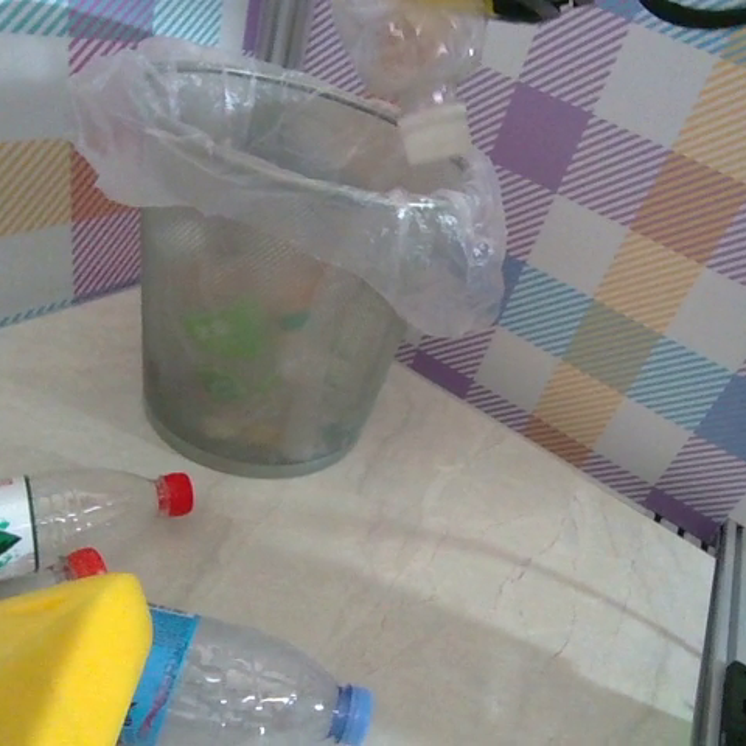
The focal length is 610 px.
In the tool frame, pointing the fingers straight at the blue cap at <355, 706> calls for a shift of 2.2 inches left and 10.5 inches down.
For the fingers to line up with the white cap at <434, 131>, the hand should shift 0.3 inches left.
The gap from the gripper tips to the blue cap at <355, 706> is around 12.7 inches.
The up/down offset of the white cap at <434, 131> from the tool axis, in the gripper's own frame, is 2.0 inches up.
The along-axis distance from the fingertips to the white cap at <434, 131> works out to 9.5 inches.
